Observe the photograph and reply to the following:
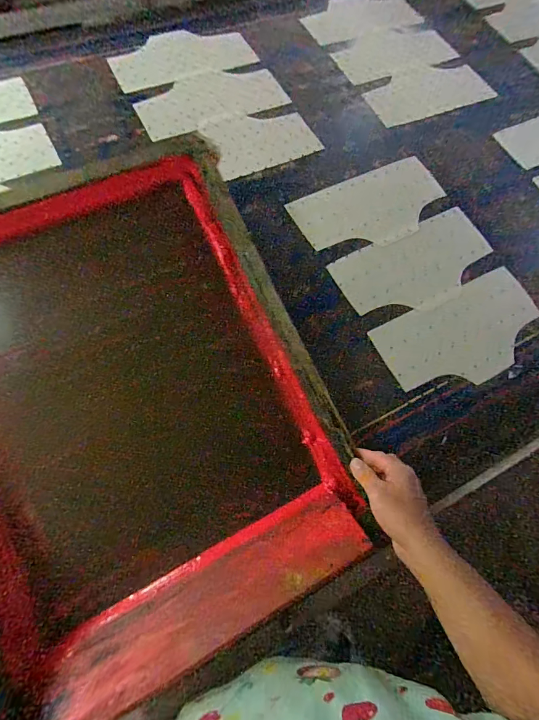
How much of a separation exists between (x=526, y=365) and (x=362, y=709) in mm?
574

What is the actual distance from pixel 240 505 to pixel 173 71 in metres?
0.95

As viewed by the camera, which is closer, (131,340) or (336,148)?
(131,340)

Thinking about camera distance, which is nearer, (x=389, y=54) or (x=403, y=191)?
(x=403, y=191)

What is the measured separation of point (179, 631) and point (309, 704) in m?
0.17

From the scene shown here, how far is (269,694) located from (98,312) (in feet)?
1.76

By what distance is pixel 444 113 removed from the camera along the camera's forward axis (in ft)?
2.89

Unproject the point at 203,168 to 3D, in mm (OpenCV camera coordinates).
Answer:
(-109, -315, 615)

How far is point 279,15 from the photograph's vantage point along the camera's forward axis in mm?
973

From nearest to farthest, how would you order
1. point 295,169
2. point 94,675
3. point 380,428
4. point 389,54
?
point 94,675 < point 380,428 < point 295,169 < point 389,54

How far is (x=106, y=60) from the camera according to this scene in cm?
87.0

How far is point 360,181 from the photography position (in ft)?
2.55

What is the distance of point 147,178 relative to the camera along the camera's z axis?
0.63 meters

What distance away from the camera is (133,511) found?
1.801 feet

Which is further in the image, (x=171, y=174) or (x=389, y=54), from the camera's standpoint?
(x=389, y=54)

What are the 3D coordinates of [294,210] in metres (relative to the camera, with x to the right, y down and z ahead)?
(0.049, -0.295, 0.736)

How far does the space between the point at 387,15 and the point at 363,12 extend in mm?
64

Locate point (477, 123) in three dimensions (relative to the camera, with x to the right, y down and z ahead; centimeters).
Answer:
(50.8, -57.7, 91.1)

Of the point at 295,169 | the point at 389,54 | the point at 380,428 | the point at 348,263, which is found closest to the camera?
the point at 380,428

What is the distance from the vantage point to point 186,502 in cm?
56.8

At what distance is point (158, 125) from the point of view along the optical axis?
78.7 centimetres

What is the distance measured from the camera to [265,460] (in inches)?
22.69

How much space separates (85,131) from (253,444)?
72.0 cm
